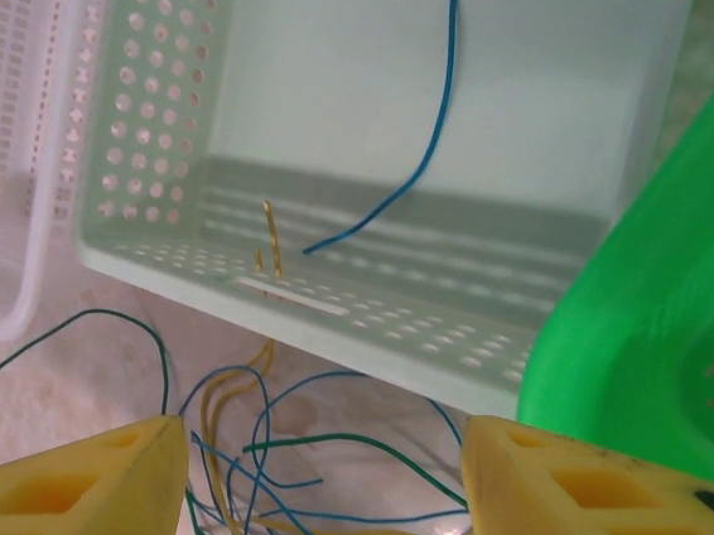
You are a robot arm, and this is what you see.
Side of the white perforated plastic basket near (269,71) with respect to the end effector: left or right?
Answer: left
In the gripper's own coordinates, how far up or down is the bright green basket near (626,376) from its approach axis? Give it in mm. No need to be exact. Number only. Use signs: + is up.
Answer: -21
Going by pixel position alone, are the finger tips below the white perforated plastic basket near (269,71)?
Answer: Yes
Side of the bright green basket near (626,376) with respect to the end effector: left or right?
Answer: right
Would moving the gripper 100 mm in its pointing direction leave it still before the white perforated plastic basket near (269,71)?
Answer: Yes
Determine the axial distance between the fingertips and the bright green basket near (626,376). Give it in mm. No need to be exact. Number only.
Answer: 42
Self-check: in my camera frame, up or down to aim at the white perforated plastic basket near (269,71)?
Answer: up
